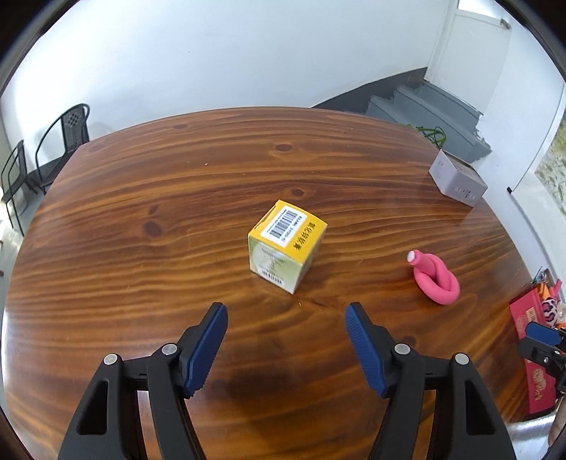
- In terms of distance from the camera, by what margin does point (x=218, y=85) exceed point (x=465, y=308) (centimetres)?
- 99.9cm
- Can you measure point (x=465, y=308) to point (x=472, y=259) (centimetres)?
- 9.5cm
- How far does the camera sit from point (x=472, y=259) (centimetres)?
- 23.6cm
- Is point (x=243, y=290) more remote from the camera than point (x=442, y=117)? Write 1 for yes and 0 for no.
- 0
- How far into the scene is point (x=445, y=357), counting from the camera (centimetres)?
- 15.5cm
